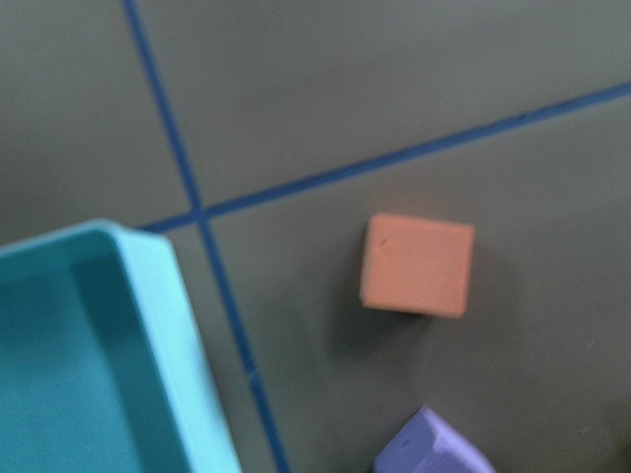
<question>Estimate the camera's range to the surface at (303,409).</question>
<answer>364 millimeters</answer>
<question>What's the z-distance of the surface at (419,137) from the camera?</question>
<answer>355 millimeters</answer>
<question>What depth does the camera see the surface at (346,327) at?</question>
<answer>360 millimeters</answer>
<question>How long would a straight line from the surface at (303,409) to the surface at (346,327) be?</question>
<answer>74 millimeters</answer>
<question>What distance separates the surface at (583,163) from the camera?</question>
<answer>353 millimeters</answer>
